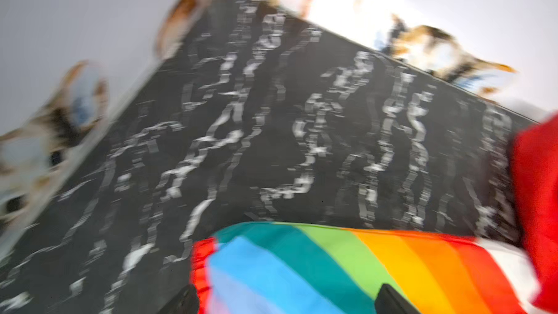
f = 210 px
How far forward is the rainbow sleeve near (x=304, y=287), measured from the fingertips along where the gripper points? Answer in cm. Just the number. 7.6
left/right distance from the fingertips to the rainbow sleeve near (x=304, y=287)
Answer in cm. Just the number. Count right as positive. 1.3
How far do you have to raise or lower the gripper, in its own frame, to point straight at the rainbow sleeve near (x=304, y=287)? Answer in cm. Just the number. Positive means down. 9.5
